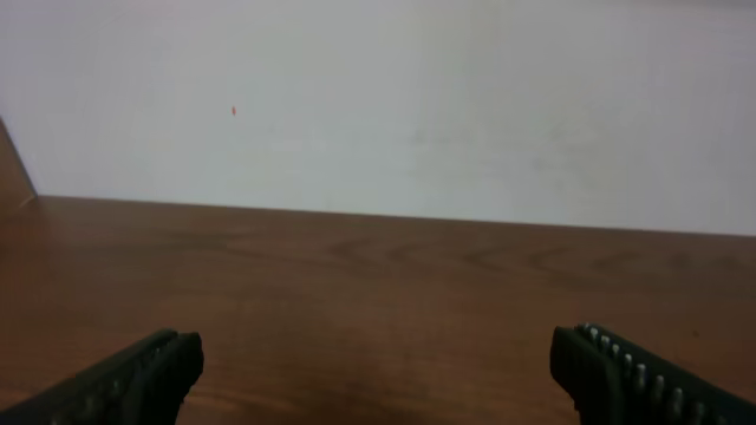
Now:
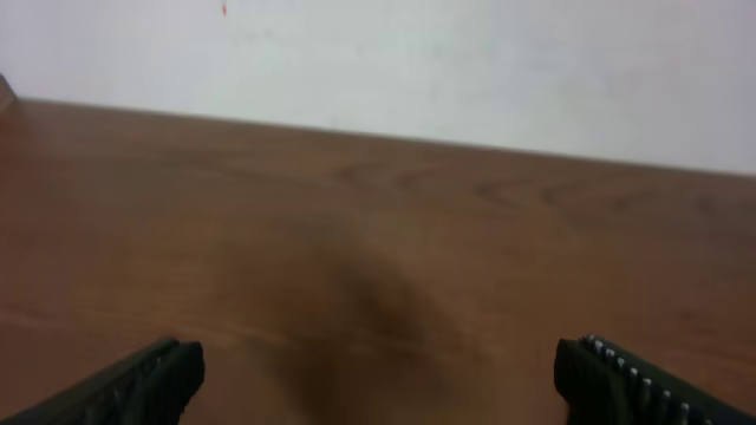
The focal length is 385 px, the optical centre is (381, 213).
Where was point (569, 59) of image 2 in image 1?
[533, 140]
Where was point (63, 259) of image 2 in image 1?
[67, 336]
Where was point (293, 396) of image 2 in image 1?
out of view
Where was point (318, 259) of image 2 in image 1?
[319, 326]
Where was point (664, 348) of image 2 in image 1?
hidden
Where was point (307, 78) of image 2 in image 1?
[306, 166]
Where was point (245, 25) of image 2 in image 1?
[252, 124]
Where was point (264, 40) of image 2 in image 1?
[268, 136]
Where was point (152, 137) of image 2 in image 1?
[161, 224]
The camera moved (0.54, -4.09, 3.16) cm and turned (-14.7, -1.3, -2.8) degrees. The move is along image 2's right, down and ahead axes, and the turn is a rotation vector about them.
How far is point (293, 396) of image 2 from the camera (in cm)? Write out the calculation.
Match in image 1: out of view, so can't triangulate
Estimated depth ≈ 33.2 cm
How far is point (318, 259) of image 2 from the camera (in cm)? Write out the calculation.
Match in image 1: (319, 326)
Lens distortion: small
Without the rotation = (319, 326) rotated by (14.7, 1.3, 2.8) degrees = (327, 221)
Shift in y = 221 − 259 = -38 px
Pixels from centre = 221 − 213 = 8 px
Depth = (focal length × move down − pixels from centre × move ahead) ÷ shift = (385 × (-4.09) − 8 × 3.16) ÷ (-38) = (-1574.65 − 25.28) ÷ (-38) = -1599.93 ÷ (-38) = 42.1 cm
